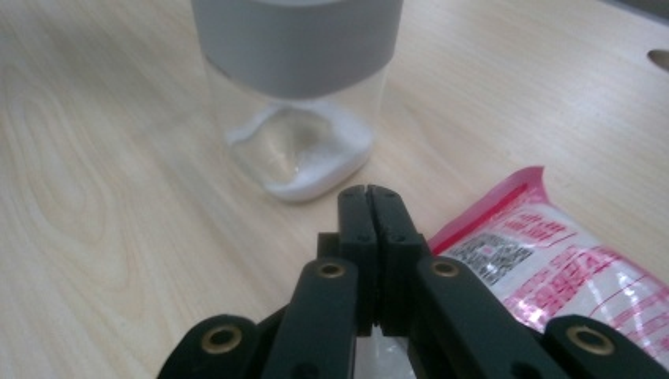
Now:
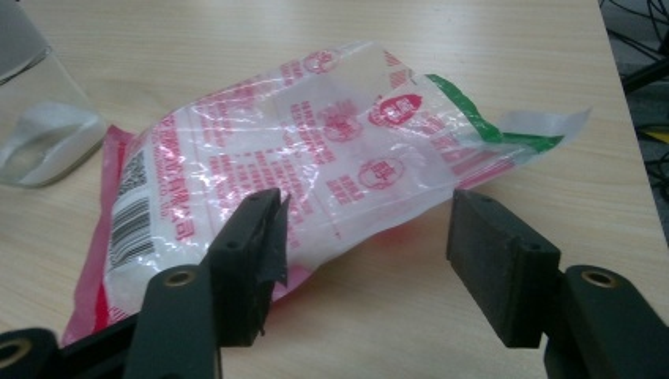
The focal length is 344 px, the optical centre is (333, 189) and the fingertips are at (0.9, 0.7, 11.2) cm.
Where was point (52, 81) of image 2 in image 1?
[367, 93]
